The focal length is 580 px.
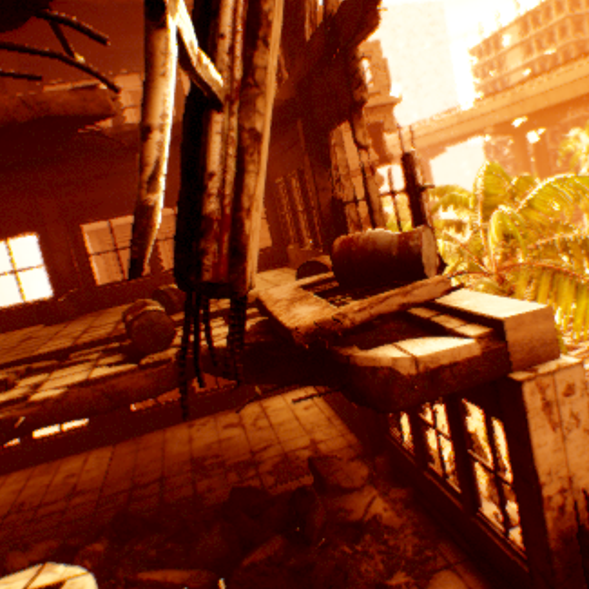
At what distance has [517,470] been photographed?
470cm

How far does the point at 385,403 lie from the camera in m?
4.46

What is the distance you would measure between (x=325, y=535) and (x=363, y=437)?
3453 millimetres

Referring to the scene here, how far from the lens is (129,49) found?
42.2 feet

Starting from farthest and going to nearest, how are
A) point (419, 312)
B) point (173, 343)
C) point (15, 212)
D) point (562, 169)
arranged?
point (562, 169)
point (15, 212)
point (173, 343)
point (419, 312)

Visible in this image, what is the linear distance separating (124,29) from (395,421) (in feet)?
31.8

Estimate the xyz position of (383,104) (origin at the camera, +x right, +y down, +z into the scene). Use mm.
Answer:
(4364, -9166, 27522)

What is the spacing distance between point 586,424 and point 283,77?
8.22 m

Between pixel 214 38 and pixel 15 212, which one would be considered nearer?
pixel 214 38

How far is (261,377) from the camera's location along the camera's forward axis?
19.6ft

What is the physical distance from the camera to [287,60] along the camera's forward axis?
29.1 ft

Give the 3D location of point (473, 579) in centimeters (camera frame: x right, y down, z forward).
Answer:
(196, 306, 616)

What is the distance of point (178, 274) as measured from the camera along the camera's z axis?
1.67 m

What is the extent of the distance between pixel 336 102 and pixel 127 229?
20.3 meters

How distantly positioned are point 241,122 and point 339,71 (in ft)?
19.7

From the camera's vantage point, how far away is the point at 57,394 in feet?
20.5

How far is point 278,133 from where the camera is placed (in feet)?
32.7

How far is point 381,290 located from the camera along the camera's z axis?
727 centimetres

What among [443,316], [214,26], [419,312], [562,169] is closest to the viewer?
[214,26]

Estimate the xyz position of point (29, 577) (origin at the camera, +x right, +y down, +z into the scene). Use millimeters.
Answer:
(-1670, 1802, 3861)

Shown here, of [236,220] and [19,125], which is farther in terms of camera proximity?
[19,125]

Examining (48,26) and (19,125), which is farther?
(48,26)

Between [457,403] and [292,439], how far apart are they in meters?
5.47
